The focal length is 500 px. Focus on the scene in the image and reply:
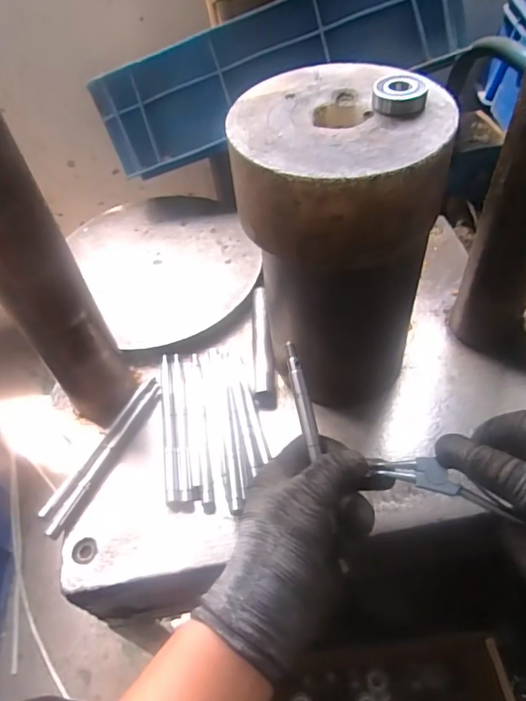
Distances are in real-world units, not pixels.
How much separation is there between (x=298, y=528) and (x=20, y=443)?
0.775 m

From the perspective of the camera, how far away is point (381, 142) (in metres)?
0.298

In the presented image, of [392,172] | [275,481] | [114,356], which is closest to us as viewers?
[392,172]

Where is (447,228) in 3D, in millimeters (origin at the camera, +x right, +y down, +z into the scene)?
(227, -150, 615)

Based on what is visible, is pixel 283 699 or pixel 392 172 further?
pixel 283 699

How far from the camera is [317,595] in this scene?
0.969ft

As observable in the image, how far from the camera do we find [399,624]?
0.695 meters

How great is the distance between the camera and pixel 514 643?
2.212 ft

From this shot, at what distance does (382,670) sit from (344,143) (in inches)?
26.88

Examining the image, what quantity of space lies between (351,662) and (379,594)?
9.6 centimetres

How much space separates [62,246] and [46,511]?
22.1 cm

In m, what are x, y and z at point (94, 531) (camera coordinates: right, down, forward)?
(-0.144, 0.154, 0.426)

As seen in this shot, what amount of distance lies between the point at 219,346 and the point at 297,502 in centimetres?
25.8

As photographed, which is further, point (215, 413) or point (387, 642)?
point (387, 642)

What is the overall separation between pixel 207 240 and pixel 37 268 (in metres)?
0.279

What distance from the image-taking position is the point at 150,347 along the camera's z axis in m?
0.531

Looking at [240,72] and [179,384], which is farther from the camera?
[240,72]

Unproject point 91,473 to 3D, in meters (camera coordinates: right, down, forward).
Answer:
(-0.153, 0.110, 0.446)

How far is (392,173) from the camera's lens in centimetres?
28.0

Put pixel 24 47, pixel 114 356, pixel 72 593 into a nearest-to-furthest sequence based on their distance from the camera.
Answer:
pixel 72 593
pixel 114 356
pixel 24 47

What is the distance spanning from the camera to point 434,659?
0.669 meters

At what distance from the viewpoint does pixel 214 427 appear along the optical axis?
1.531 feet

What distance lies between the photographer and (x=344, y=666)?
0.681m
